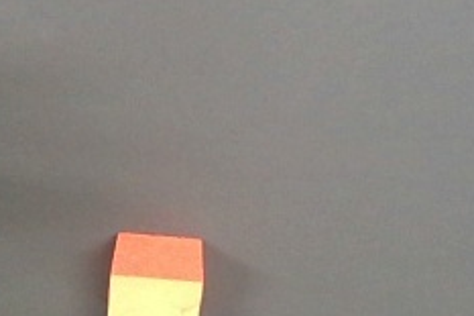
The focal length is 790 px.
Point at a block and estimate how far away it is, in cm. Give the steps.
Pixel: (155, 274)
Edges: (111, 294), (200, 300)
Size in the image = √((200 − 111)² + (300 − 294)²) = 89 px
Real size ≈ 5.8 cm
Distance = focal length × real size / size in the image = 790 × 5.8 / 89 = 51.5 cm
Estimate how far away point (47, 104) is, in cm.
53.5
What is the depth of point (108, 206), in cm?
55.7
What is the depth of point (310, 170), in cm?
54.2
